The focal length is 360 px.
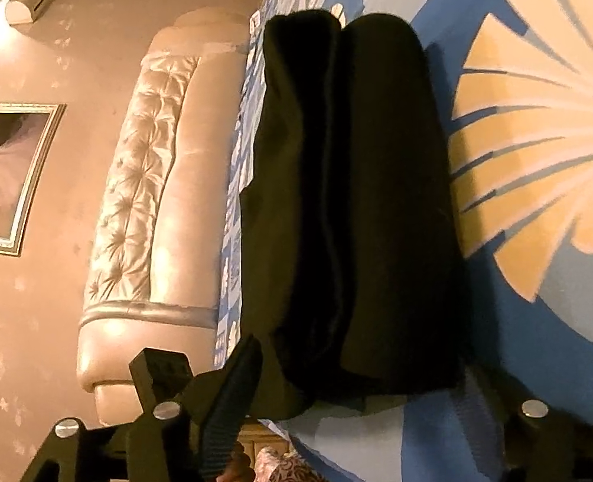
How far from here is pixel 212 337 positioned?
3.889 ft

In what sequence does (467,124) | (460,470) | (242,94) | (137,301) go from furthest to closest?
(242,94), (137,301), (467,124), (460,470)

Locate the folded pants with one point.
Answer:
(352,195)

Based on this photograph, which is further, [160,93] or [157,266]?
[160,93]

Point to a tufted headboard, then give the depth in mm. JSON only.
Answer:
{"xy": [157, 219], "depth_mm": 1337}

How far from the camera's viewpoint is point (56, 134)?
5.339ft

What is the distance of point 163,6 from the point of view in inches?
77.99

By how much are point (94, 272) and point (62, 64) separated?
1.465 m

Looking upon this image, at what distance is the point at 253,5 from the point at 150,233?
1715 mm

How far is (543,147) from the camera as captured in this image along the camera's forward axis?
0.287 ft

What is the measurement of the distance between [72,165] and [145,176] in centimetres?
59.2

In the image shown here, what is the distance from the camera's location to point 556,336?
7.7 centimetres

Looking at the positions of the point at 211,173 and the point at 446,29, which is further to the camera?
the point at 211,173

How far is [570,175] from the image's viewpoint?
77mm

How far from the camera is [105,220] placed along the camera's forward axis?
1.364 m

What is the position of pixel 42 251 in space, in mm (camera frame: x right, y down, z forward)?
(-1248, 47, 1451)

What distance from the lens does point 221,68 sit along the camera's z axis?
5.122 ft

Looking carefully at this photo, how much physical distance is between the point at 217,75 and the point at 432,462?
5.640 ft

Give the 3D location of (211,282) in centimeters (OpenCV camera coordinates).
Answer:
(-30.2, 14.3, 126.0)
